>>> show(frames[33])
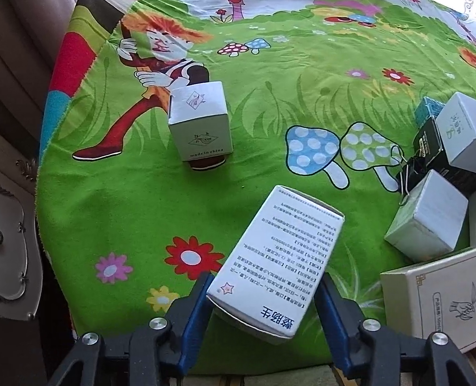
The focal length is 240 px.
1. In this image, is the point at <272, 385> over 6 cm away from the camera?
yes
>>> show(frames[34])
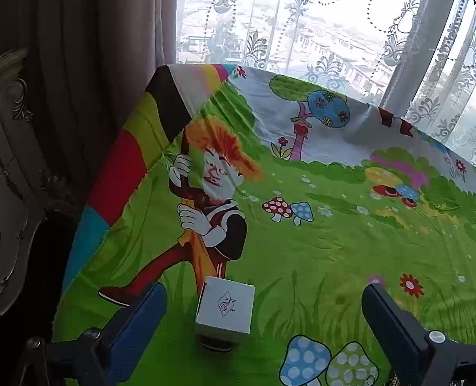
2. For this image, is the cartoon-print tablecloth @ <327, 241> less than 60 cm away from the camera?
yes
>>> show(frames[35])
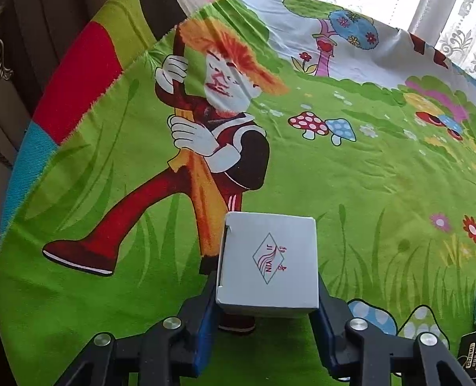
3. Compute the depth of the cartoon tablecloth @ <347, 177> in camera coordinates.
approx. 17.7 cm
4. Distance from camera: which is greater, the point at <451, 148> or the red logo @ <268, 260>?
the point at <451, 148>
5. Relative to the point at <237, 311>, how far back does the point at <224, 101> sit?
approx. 10.0 cm
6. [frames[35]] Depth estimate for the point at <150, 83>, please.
approx. 14.9 cm
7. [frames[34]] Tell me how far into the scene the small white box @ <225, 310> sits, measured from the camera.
approx. 16.3 cm
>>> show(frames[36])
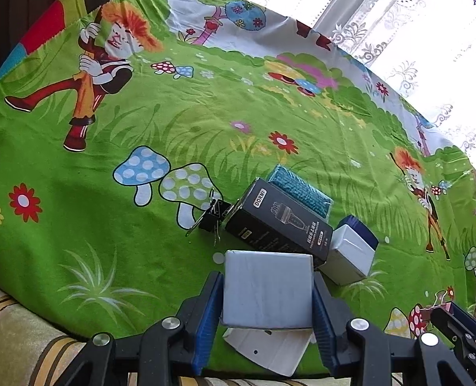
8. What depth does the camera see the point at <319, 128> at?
approx. 35.3 cm
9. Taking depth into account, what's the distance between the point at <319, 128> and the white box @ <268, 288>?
approx. 31.3 cm
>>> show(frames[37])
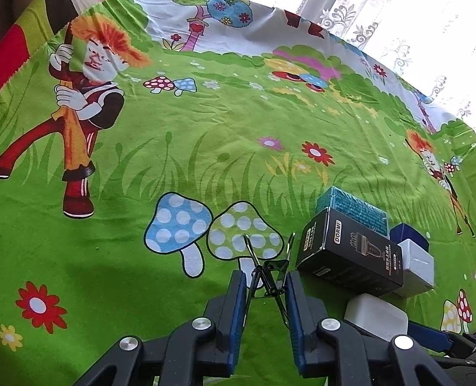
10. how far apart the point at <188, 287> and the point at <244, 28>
approx. 46.6 cm
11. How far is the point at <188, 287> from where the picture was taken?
approx. 14.6 cm
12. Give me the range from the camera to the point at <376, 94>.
approx. 43.8 cm
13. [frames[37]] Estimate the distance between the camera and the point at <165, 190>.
approx. 18.4 cm
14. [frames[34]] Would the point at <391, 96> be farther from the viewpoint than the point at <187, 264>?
yes
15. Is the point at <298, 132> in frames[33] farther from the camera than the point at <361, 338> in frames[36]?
yes
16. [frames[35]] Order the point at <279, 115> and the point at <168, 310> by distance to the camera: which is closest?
the point at <168, 310>
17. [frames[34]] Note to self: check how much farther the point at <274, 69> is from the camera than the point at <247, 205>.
approx. 21.3 cm
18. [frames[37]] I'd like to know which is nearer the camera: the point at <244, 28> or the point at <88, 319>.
the point at <88, 319>
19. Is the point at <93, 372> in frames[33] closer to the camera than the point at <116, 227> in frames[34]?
yes
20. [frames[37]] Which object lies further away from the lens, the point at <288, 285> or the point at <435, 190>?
the point at <435, 190>
